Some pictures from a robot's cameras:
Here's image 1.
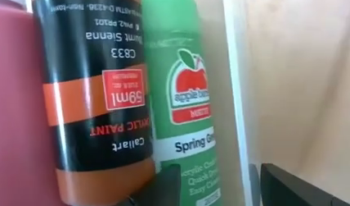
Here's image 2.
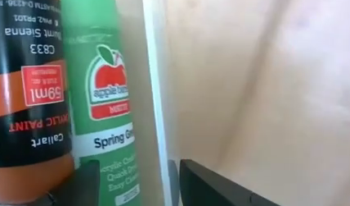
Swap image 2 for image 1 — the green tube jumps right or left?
Right

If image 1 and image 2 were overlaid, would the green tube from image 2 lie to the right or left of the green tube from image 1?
Left

